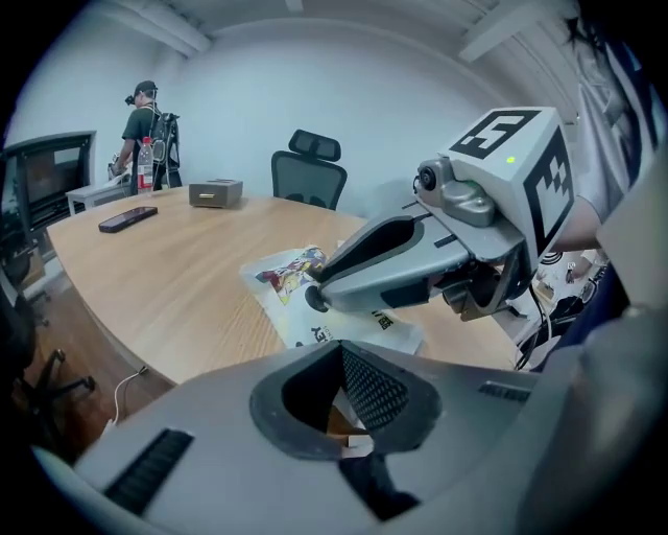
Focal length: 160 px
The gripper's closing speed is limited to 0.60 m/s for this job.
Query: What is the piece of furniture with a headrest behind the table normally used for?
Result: Sitting on
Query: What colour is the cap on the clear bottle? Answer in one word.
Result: Red
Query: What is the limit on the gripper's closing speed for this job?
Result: 0.60 m/s
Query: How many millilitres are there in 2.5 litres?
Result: 2,500 millilitres
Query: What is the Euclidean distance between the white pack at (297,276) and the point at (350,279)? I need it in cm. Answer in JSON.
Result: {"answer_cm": 6.4}
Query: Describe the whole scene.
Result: A gripper is over a wooden table, touching a white printed bag, with a phone, a bottle and a small box also on the table. An office chair stands behind the table, and a person wearing a cap and a backpack is in the background. The room has pale walls and exposed ceiling beams.
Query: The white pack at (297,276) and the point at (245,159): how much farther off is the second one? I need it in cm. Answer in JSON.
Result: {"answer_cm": 109.0}
